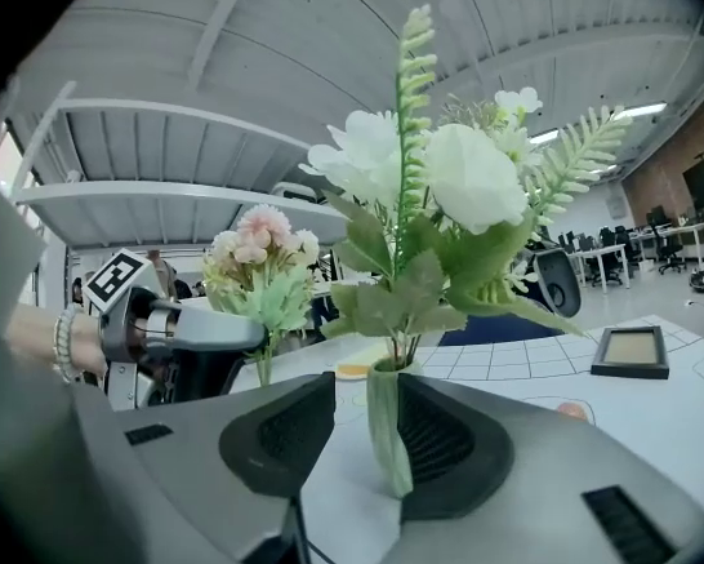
1. What's the front-to-back distance from point [458, 358] to point [226, 149], relative to the camera?
Roughly 51.9 cm.
2. Let me know the depth of point [241, 182].
Roughly 125.8 cm.
3. Range to point [253, 163]?
Roughly 109.5 cm.
4. What's farther from the viewpoint: point [231, 222] or point [293, 134]?
Point [293, 134].
5. What is the depth value of point [285, 168]?
Roughly 122.4 cm.
6. Find the real distance, not the image one, between point [226, 149] and point [253, 163].
Roughly 20.7 cm.
